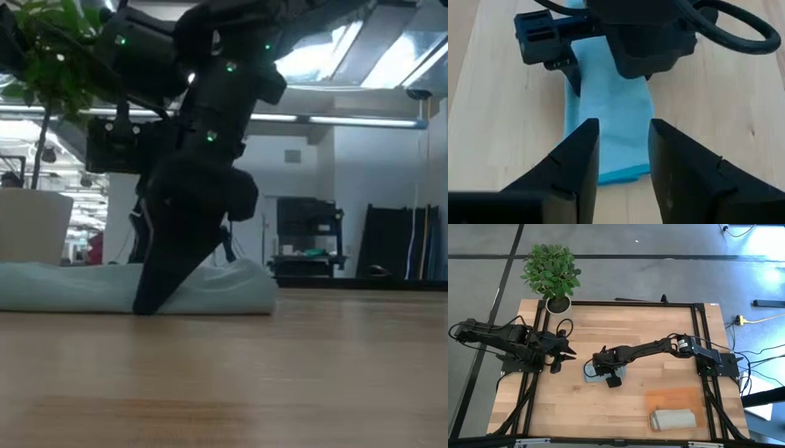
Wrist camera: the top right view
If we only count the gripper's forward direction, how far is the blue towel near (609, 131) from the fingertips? 0.163 m or so.
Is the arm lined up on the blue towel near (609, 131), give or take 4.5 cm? No.
